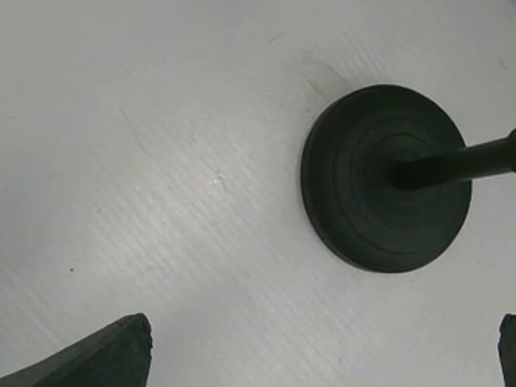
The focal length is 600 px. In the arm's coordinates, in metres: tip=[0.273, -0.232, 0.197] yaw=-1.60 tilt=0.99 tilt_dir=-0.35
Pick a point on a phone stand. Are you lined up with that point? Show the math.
Phone stand: at (389, 178)
Where the gripper would land if lowered vertically: (172, 302)
Gap right in the image ≈ 0.119 m
Gap up in the image ≈ 0.072 m
Image right, in the arm's axes = (cos(yaw), sin(yaw)) = (cos(-1.60), sin(-1.60)) = (-0.029, -1.000)
Image up, in the arm's axes = (-sin(yaw), cos(yaw)) = (1.000, -0.029)
Move = gap right × image right + gap up × image up = 0.119 × (-0.029, -1.000) + 0.072 × (1.000, -0.029) = (0.069, -0.121) m
New position = tip + move = (0.273, -0.232) + (0.069, -0.121) = (0.342, -0.353) m
Distance to move = √(0.069² + (-0.121)²) = 0.139 m
Lined up (within 0.02 m)? 0.139 ≥ 0.02, so no
